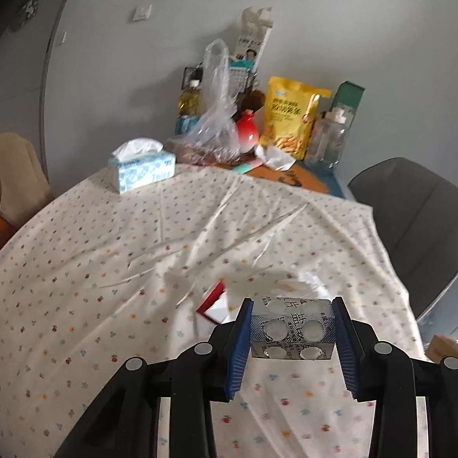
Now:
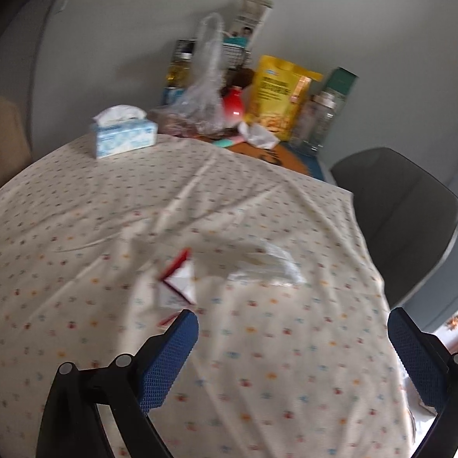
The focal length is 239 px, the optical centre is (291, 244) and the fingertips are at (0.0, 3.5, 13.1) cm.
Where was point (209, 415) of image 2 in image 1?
[253, 434]
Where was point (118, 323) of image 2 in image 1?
[161, 355]
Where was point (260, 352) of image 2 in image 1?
[297, 373]
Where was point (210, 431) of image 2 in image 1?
[254, 448]
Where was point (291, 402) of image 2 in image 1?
[327, 417]
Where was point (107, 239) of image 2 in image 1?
[141, 275]
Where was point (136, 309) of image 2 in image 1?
[177, 341]
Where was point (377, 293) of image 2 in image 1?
[403, 307]
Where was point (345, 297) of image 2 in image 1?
[373, 314]
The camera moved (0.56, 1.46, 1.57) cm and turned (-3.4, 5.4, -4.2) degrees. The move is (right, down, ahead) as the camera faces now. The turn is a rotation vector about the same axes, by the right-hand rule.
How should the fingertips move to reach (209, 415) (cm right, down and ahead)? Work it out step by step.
Same point in image 1: (253, 434)
Lens distortion: too large to triangulate
Estimated depth ≈ 14.0 cm
Right of the camera ≈ -6.3 cm
Down from the camera ≈ 13.2 cm
Offset = (right, down, depth) - fingertips = (-6.3, 13.2, 14.0) - (0.0, 3.5, 13.1) = (-6.3, 9.7, 0.9) cm
Between the fingers? no
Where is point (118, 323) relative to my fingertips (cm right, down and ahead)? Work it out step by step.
Same point in image 1: (161, 355)
Lens distortion: too large to triangulate
Estimated depth ≈ 15.9 cm
Right of the camera ≈ -15.1 cm
Down from the camera ≈ 6.9 cm
Offset = (right, down, depth) - fingertips = (-15.1, 6.9, 15.9) - (0.0, 3.5, 13.1) = (-15.1, 3.4, 2.8) cm
Between the fingers? no
